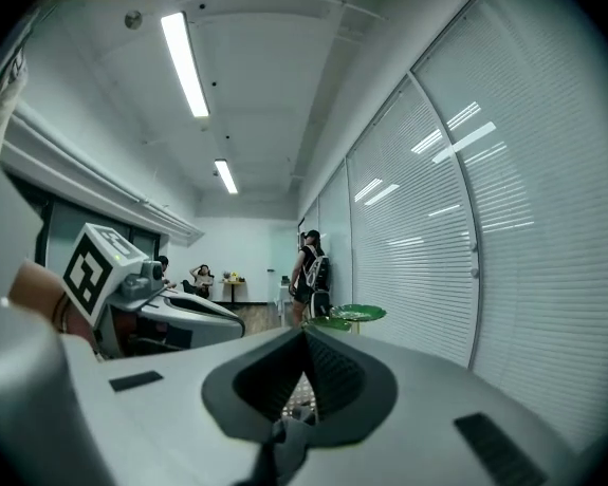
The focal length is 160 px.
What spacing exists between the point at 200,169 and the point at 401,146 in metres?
3.887

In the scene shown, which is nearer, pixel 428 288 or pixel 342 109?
pixel 428 288

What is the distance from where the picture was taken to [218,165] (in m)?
2.345

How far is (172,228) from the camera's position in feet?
9.714

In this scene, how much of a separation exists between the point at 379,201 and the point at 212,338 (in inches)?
51.16

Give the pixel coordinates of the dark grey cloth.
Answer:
(277, 449)

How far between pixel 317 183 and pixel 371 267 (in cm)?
200.8

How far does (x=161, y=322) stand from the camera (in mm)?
105

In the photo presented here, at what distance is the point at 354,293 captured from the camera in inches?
57.71

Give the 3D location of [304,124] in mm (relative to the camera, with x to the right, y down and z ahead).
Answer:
(9, -1935, 2258)

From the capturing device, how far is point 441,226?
650mm

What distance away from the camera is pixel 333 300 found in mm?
1970

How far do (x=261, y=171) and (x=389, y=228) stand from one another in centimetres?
341.5

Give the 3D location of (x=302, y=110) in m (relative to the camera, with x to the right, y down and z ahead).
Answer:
(-0.005, -1.974, 1.986)

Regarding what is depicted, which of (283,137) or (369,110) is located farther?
(283,137)

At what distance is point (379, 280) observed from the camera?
1.133 meters

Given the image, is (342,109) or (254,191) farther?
(254,191)

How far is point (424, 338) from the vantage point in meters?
0.667
